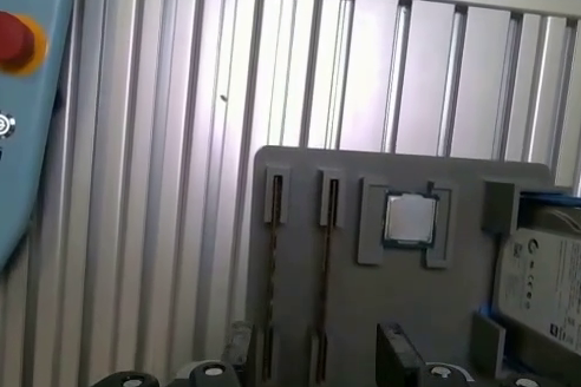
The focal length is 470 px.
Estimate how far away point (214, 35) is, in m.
0.315
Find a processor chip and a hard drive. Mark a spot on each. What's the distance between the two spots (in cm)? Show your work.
Processor chip: pixel (411, 220), depth ≈ 31.0 cm
Hard drive: pixel (565, 286), depth ≈ 25.1 cm
Difference across the image ≈ 7.6 cm
Depth difference = 31.0 - 25.1 = 5.9 cm
Straight-line distance = √(difference across the image² + depth difference²) = √(7.6² + 5.9²) = 9.6 cm
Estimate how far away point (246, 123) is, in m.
0.320
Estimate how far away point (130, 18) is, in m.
0.312
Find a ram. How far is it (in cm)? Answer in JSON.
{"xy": [275, 238], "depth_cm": 31.7}
